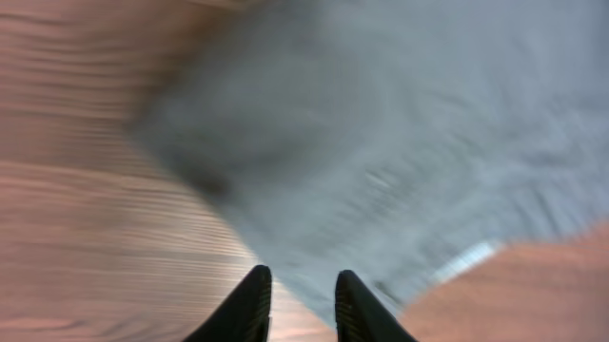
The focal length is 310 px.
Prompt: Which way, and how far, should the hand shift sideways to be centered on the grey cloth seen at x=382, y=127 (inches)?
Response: right 2.3

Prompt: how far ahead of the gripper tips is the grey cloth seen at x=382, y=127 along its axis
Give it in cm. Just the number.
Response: 15.5

